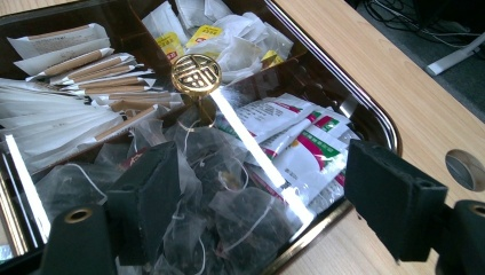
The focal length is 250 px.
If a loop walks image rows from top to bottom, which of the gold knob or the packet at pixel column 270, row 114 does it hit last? The packet
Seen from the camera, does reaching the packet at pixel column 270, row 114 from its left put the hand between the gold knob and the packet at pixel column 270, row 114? Yes
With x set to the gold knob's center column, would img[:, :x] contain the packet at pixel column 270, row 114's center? No
